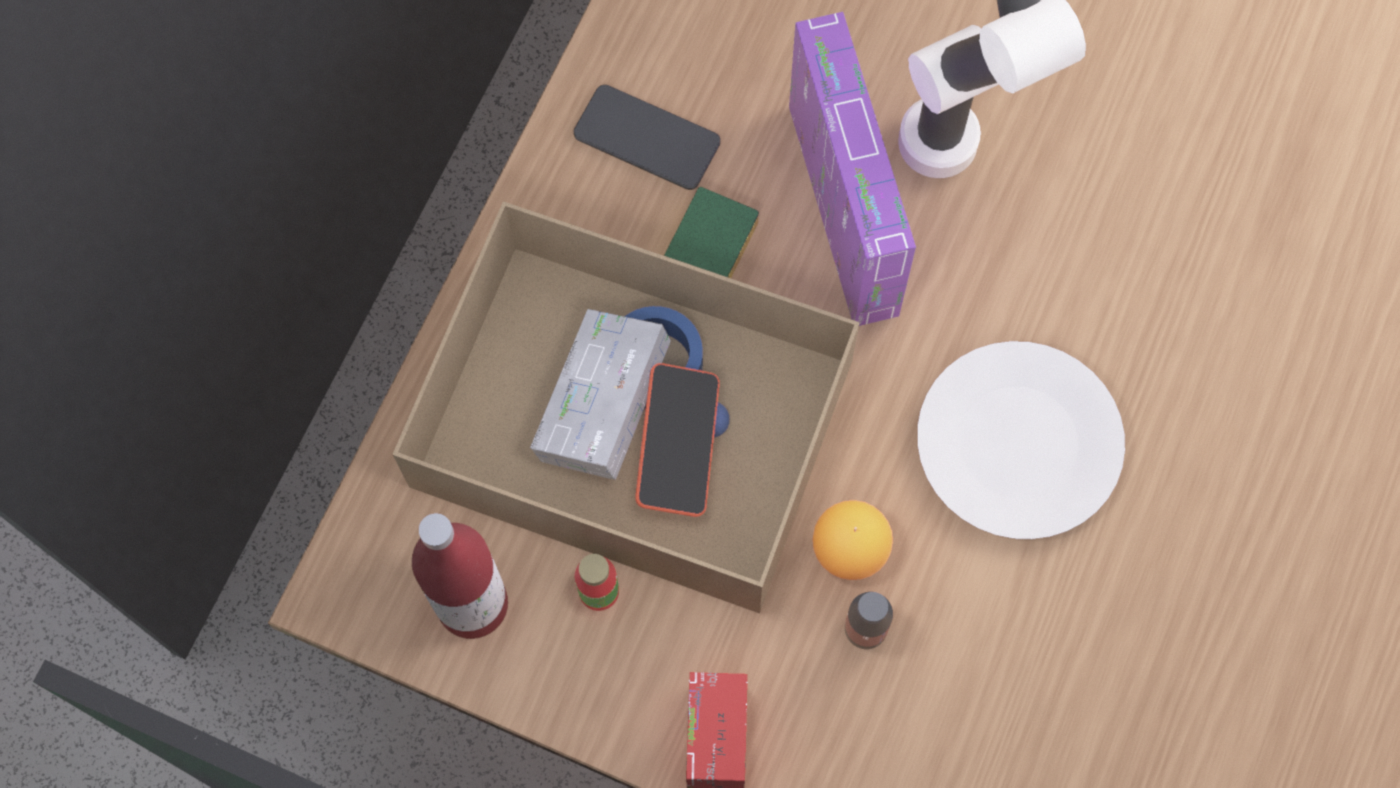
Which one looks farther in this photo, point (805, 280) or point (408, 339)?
point (408, 339)

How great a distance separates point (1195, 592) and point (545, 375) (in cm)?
73.2

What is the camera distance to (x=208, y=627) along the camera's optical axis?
2.910 metres

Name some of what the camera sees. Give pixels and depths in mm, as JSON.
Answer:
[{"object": "phone", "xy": [677, 440], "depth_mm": 2106}, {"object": "box", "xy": [716, 730], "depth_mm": 2022}]

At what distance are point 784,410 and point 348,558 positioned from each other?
0.493 m

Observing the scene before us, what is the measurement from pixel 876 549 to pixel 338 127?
3.262ft

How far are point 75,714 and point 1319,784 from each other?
171.5 centimetres

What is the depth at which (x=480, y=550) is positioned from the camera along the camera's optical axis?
1948 millimetres

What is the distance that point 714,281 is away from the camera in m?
2.139

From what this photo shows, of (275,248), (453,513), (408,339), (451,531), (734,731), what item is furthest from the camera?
(408,339)

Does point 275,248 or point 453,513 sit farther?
point 275,248

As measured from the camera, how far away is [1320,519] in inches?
85.11

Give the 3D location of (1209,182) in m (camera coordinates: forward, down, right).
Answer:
(2.289, -0.239, 0.575)

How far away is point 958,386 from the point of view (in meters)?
2.200

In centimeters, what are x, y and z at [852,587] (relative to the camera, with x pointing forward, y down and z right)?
(214.1, 20.4, 16.1)

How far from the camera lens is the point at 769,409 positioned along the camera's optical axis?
2.202 meters

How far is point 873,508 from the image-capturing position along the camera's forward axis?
2.107m

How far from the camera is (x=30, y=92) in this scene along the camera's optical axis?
186.3 centimetres
